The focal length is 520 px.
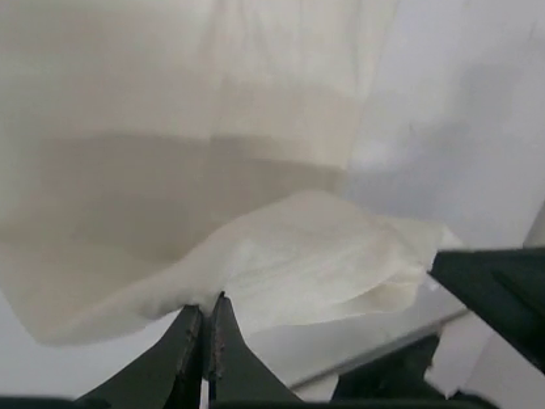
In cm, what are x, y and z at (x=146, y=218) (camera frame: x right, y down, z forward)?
(-6.9, 0.8, 27.6)

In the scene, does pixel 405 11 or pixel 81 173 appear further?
pixel 405 11

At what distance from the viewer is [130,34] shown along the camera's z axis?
0.229m

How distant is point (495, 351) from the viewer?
804 millimetres

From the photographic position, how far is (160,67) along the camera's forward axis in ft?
0.804

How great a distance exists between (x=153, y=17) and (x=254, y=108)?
8.2cm

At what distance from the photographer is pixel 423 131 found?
42.8cm

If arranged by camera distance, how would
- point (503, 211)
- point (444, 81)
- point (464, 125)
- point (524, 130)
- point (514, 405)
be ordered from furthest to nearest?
1. point (514, 405)
2. point (503, 211)
3. point (524, 130)
4. point (464, 125)
5. point (444, 81)

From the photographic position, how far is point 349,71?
0.337m

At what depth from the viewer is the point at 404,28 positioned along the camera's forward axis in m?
0.356

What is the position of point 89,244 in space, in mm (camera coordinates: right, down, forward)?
(-94, 20, 257)

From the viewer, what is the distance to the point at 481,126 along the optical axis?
48.9 centimetres

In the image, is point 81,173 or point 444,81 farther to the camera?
point 444,81

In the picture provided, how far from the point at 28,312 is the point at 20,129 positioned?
8.7cm

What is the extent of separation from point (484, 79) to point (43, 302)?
0.392 metres

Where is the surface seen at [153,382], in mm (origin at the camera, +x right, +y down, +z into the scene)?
(-20, 29, 82)

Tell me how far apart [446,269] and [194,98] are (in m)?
0.166

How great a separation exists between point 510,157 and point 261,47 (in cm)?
38.4

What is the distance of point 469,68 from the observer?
434 mm

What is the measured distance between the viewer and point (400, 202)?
17.80 inches

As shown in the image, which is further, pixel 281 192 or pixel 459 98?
pixel 459 98

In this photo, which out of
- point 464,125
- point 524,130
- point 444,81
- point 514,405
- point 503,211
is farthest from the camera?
point 514,405

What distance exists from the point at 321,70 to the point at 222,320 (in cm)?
23.0
